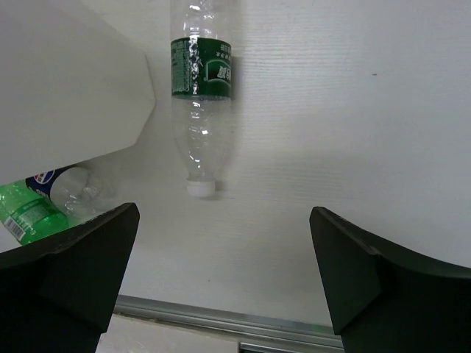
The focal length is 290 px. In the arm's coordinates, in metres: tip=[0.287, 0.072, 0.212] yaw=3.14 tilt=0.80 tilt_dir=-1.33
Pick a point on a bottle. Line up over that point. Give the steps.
Bottle: at (200, 47)
Where the gripper would land: (271, 175)
Error right in the image ≈ -0.059 m
Error up in the image ≈ 0.126 m
Image right, in the arm's axes = (cos(yaw), sin(yaw)) = (cos(3.14), sin(3.14)) = (-1.000, 0.002)
Image up, in the arm's axes = (-sin(yaw), cos(yaw)) = (-0.002, -1.000)
Move = error right · image right + error up · image up = -0.059 · (-1.000, 0.002) + 0.126 · (-0.002, -1.000) = (0.059, -0.126) m
Target = tip + move = (0.287, 0.072) + (0.059, -0.126) = (0.346, -0.054) m
Length of the move = √(0.059² + (-0.126)²) = 0.139 m
Lined up already (within 0.02 m)? 0.139 ≥ 0.02, so no
